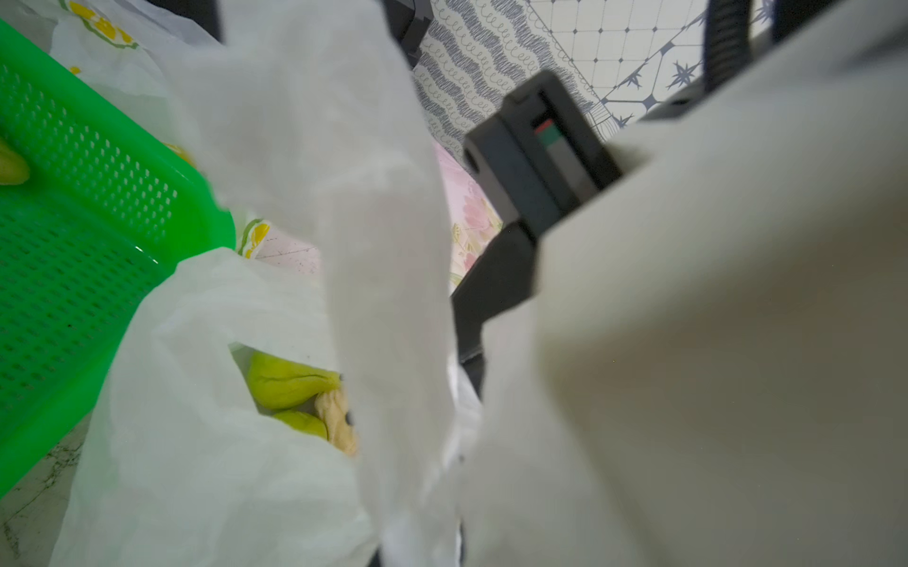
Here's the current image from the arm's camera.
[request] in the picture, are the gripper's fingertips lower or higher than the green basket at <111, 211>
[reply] lower
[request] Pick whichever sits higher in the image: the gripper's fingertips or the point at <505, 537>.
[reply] the gripper's fingertips
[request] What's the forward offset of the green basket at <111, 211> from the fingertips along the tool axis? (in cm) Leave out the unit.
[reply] 20.3
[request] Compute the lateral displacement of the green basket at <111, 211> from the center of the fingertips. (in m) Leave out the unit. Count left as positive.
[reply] +0.286
